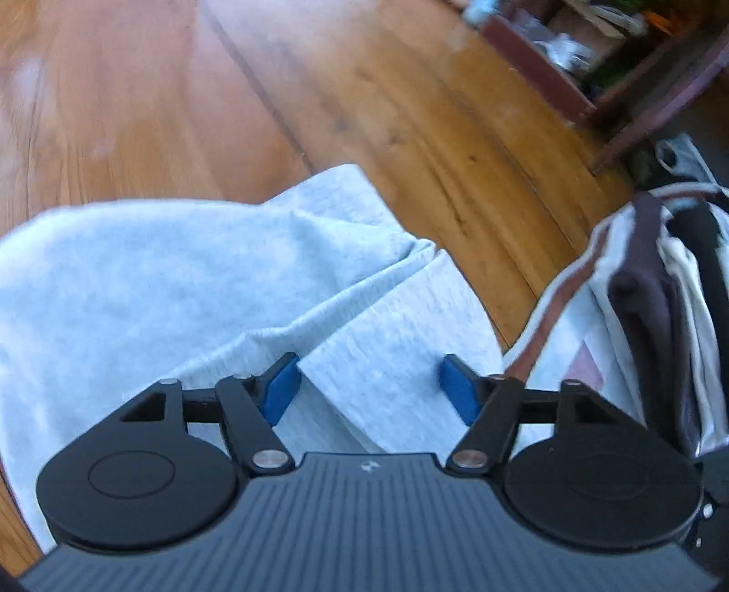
Q1. Depth of point <353, 130> from the viewer?
A1. 0.267 m

Q2. Depth of the wood floor at <319, 91> from the viewer?
A2. 0.273 m

Q3. Depth of point <287, 244> from the viewer?
A3. 0.187 m

Q4. Depth of point <278, 523> from the viewer?
A4. 0.046 m

